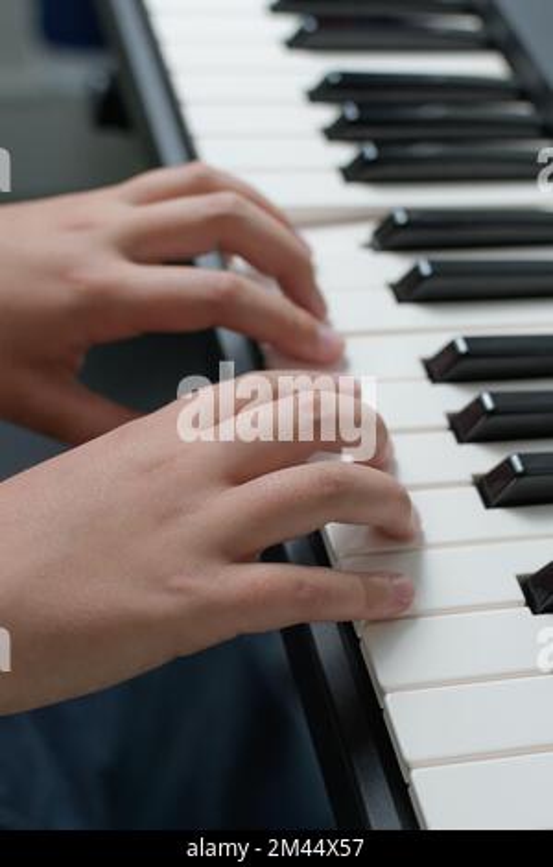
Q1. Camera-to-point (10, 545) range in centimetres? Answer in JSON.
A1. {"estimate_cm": 57.2}

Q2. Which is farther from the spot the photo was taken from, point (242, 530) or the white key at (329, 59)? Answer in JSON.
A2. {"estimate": "white key at (329, 59)"}

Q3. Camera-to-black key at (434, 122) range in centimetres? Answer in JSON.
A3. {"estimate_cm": 76.0}

